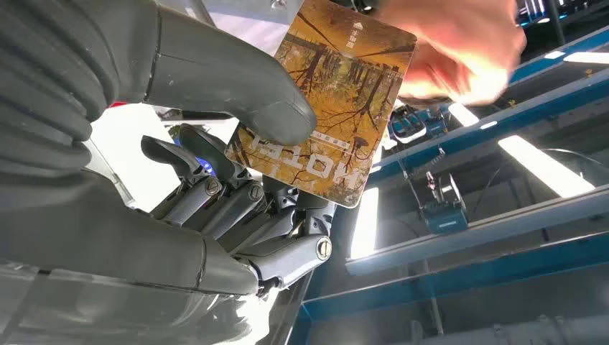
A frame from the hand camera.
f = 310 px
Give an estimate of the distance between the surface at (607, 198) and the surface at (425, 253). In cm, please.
122.1 cm

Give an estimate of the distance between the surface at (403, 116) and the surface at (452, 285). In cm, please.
127.0 cm

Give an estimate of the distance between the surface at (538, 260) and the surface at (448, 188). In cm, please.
76.4 cm

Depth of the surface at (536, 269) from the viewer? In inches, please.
82.0 in

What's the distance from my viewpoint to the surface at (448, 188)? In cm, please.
210.7 cm

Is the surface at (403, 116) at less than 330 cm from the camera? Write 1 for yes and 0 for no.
1

